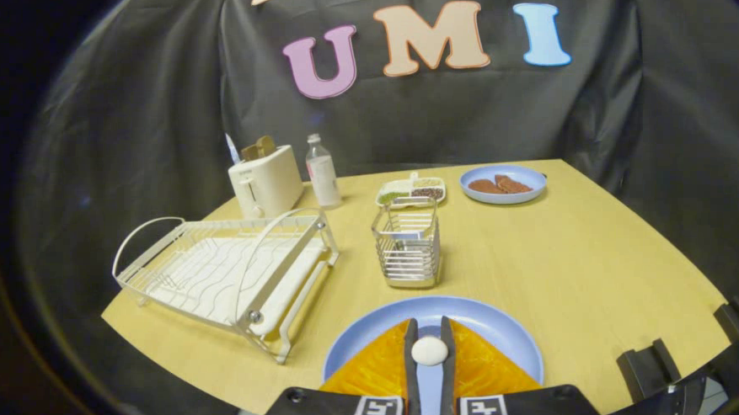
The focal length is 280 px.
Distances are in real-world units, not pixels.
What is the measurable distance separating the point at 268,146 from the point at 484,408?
2.506 feet

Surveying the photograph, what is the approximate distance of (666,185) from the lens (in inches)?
19.82

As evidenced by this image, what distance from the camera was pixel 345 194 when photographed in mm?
755

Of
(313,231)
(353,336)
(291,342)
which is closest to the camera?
(353,336)

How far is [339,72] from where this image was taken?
2.882 ft

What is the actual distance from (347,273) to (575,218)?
0.423 metres

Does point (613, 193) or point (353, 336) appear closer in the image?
point (353, 336)

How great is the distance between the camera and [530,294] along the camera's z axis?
0.285 meters

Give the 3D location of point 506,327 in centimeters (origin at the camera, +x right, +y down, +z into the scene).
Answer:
(13.4, 14.3, 23.1)

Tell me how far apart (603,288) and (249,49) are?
1.399 m

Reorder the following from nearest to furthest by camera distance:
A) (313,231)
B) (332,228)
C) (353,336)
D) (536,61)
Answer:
(353,336)
(313,231)
(332,228)
(536,61)

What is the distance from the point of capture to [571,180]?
0.545 m

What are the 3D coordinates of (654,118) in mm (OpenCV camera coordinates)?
(933, -382, 501)

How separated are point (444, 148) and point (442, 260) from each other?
602mm

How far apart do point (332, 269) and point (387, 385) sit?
1.225 feet

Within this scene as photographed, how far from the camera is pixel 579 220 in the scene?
1.292 feet

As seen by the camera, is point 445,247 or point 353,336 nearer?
point 353,336

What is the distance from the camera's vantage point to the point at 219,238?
2.092 ft

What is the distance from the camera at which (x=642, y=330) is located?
159 mm

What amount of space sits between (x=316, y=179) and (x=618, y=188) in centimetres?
105.8

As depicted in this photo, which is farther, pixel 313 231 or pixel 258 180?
pixel 258 180

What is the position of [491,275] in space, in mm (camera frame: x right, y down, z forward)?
(164, 108, 340)

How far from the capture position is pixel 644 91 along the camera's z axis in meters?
0.507
